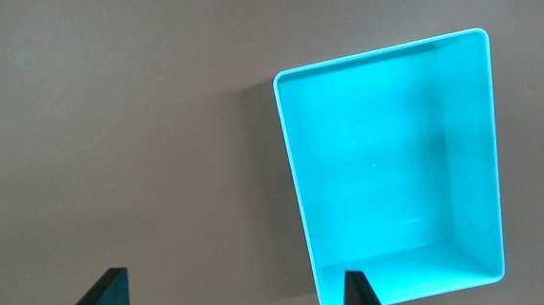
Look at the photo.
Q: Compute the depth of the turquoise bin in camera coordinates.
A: About 0.520 m.
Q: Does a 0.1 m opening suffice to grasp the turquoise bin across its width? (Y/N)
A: N
